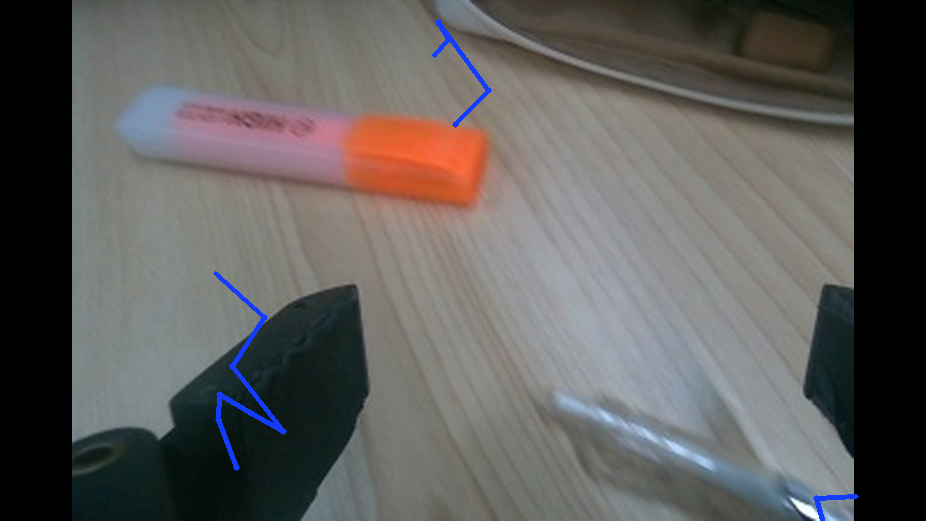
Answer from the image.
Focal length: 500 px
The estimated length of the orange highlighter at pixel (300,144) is 11.7 cm.
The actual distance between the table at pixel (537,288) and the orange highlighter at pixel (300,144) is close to 8.4 cm.
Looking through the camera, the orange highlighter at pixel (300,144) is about 15.1 cm away.
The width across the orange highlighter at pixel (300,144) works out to 2.2 cm.
